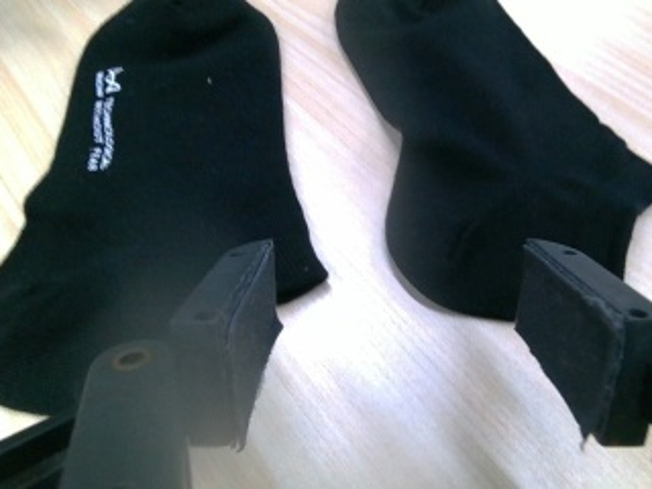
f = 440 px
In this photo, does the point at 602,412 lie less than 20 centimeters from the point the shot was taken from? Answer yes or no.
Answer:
yes
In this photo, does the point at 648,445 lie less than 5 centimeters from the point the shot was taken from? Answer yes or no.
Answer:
no
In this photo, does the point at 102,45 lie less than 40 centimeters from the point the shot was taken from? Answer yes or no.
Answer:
yes
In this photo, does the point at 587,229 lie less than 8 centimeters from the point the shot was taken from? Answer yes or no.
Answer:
no
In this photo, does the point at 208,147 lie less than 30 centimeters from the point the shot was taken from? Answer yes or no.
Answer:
yes
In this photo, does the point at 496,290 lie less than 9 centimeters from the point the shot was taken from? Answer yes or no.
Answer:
no
